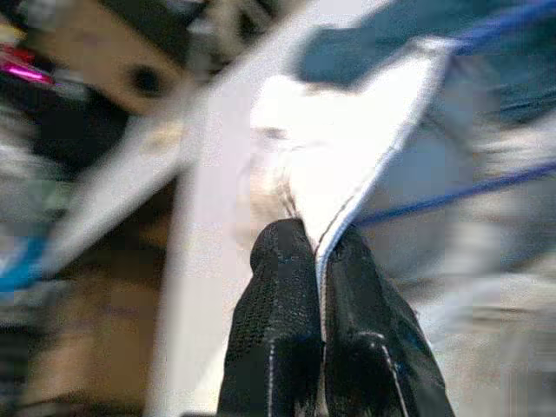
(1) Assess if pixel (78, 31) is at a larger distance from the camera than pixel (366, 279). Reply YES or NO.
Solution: YES
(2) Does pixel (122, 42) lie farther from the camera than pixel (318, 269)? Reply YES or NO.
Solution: YES
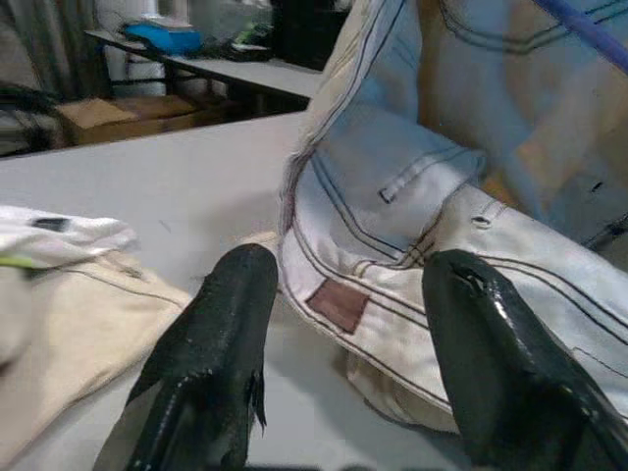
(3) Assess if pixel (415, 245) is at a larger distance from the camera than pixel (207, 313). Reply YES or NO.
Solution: YES
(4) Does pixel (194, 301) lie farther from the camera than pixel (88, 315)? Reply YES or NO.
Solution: NO
